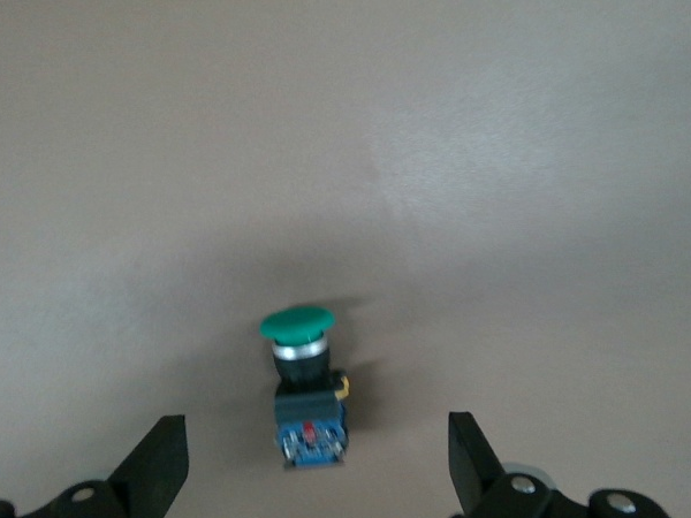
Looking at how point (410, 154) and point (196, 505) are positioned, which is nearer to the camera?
point (410, 154)

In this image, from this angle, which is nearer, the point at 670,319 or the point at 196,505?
the point at 670,319

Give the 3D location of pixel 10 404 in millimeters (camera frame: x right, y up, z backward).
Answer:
(-200, -87, -265)

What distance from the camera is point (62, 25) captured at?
23.8cm

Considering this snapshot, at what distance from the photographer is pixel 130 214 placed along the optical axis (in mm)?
248

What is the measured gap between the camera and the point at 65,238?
251 mm

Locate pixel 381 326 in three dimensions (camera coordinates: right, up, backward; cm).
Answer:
(2.0, -3.7, -24.8)

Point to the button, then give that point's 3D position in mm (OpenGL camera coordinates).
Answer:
(305, 386), at (-21, -67, -234)

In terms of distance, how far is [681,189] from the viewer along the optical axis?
0.231 metres

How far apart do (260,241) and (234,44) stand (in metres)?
0.105

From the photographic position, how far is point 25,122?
0.245 meters

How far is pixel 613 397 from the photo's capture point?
246 mm

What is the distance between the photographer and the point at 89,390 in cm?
26.1

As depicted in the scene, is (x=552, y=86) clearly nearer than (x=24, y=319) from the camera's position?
Yes

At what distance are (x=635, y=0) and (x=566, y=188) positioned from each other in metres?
0.098

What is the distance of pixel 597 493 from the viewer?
0.100 m

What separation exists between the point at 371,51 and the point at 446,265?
12.0cm

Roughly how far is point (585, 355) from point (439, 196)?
4.71 inches
